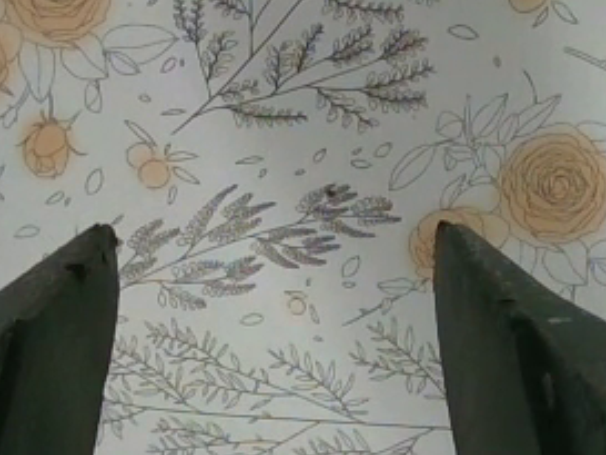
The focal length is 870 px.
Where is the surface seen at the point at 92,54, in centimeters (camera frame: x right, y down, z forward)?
(-7.1, -5.9, 28.9)

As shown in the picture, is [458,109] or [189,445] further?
[189,445]

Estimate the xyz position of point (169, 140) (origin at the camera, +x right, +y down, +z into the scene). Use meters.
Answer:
(-0.045, -0.030, 0.295)

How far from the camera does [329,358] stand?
0.312 m

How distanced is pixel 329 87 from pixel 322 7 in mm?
27

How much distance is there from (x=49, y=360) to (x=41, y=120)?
20.3cm

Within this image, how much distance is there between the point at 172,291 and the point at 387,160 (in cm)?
8.8

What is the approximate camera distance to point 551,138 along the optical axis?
0.952 ft

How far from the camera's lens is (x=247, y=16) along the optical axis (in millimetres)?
284

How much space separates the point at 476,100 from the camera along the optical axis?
0.288m

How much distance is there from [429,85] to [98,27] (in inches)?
4.43

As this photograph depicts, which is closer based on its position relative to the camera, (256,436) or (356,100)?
(356,100)

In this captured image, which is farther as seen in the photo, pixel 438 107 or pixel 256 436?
pixel 256 436

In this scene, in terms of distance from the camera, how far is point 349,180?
0.296 meters

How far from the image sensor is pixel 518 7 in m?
0.280

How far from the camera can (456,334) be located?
5.34 inches

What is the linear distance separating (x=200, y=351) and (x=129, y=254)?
43mm

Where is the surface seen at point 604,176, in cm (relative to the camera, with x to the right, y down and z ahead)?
(10.1, -1.7, 29.2)

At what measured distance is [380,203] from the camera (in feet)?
0.976

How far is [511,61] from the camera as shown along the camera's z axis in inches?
11.19
